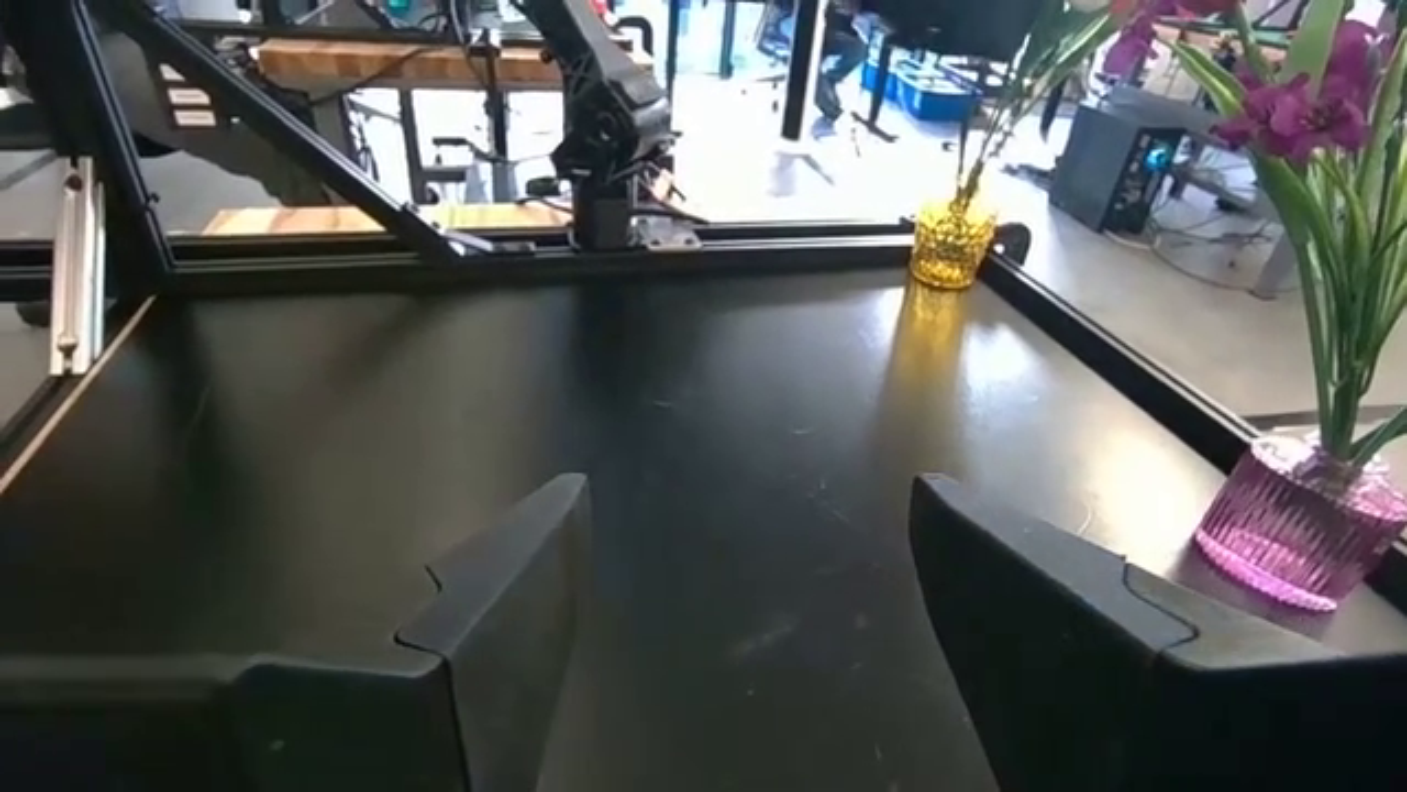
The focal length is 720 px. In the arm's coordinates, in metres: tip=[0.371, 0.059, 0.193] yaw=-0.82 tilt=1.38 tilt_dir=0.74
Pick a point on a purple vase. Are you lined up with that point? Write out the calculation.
Purple vase: pixel (1302, 526)
Spot straight below the gripper: below the picture
Offset right in the picture ≈ 0.294 m
Offset up in the picture ≈ 0.181 m
Picture right, in the arm's axes = (cos(yaw), sin(yaw)) = (cos(-0.82), sin(-0.82)) = (0.682, -0.731)
Picture up, in the arm's axes = (-sin(yaw), cos(yaw)) = (0.731, 0.682)
Move = offset right × picture right + offset up × picture up = 0.294 × (0.682, -0.731) + 0.181 × (0.731, 0.682) = (0.333, -0.091) m
Goal = tip + move = (0.371, 0.059) + (0.333, -0.091) = (0.704, -0.032) m
Distance to move = √(0.333² + (-0.091)²) = 0.345 m
Lined up (within 0.02 m)? 0.345 ≥ 0.02, so no
